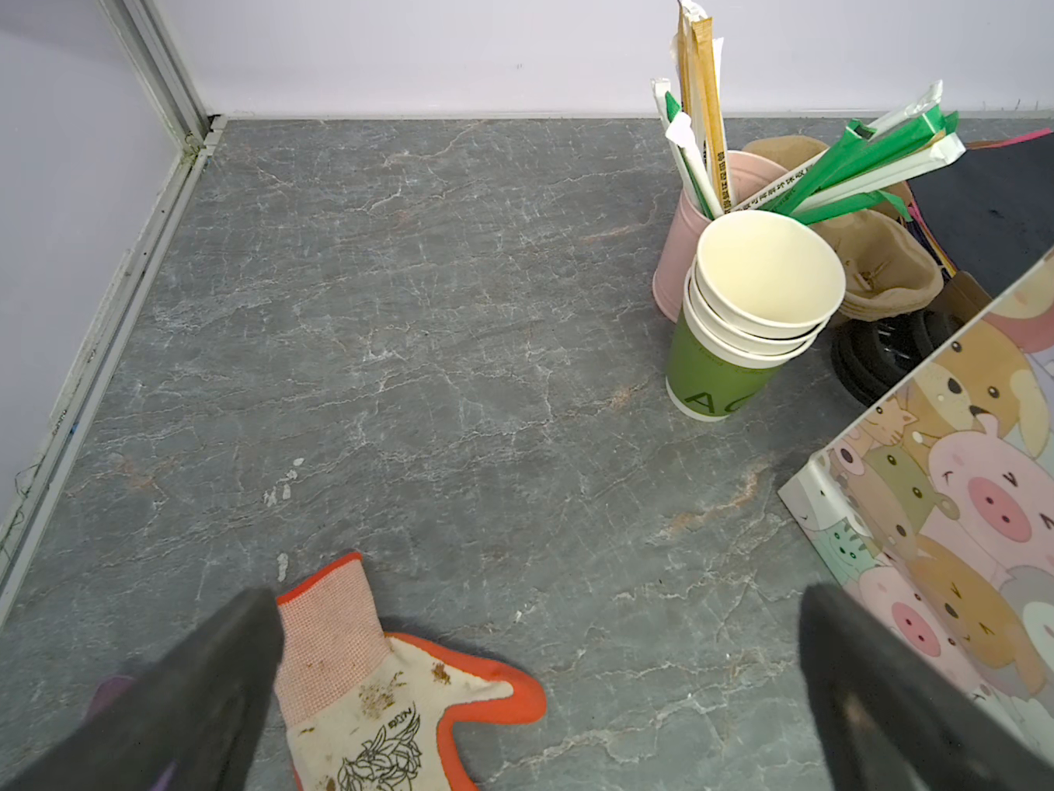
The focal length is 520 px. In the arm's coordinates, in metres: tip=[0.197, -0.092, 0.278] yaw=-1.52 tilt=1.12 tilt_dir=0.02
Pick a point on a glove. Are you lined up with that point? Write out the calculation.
Glove: at (375, 694)
Spot straight below the gripper: (500, 707)
Offset right in the image ≈ -0.071 m
Offset up in the image ≈ 0.006 m
Image right, in the arm's axes = (cos(yaw), sin(yaw)) = (cos(-1.52), sin(-1.52)) = (0.051, -0.999)
Image up, in the arm's axes = (-sin(yaw), cos(yaw)) = (0.999, 0.051)
Move = offset right × image right + offset up × image up = -0.071 × (0.051, -0.999) + 0.006 × (0.999, 0.051) = (0.002, 0.071) m
Target = tip + move = (0.197, -0.092) + (0.002, 0.071) = (0.199, -0.021) m
Distance to move = √(0.002² + 0.071²) = 0.071 m
Lined up (within 0.02 m)? 0.071 ≥ 0.02, so no
